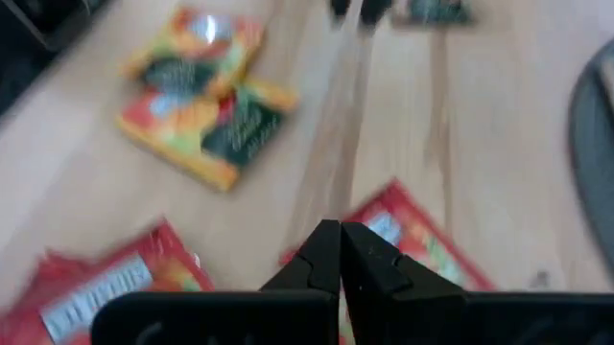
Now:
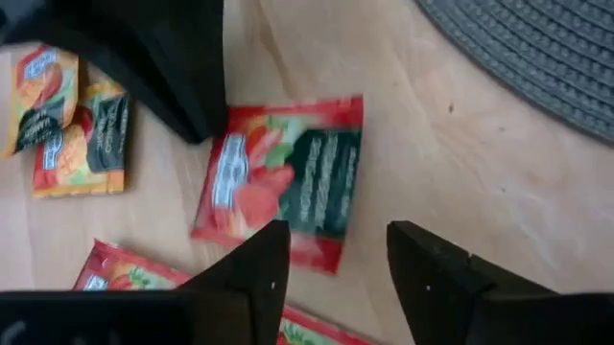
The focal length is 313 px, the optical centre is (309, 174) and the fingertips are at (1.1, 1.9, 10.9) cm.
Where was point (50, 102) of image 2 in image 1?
[202, 63]
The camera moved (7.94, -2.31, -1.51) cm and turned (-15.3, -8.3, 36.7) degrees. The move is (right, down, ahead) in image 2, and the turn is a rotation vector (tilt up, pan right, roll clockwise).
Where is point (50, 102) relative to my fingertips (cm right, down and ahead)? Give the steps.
Match in image 1: (202, 63)
Lens distortion: small
Without the rotation = (202, 63) rotated by (15.3, 8.3, -36.7) degrees = (167, 54)
Shift in x = 167 − 50 = 117 px
Pixels from centre = 167 − 309 = -142 px
Depth = (focal length × move right − pixels from centre × move ahead) / shift = (313 × 7.94 − (-142) × (-1.51)) / 117 = (2485.22 − 214.42) / 117 = 2270.8 / 117 = 19.4 cm
Right of the camera ≈ -16.3 cm
Down from the camera ≈ -4.6 cm
From the fingertips = (right, down, depth) − fingertips = (-16.3, -4.6, 19.4) − (1.1, 1.9, 10.9) = (-17.4, -6.5, 8.5) cm
Between the fingers? no
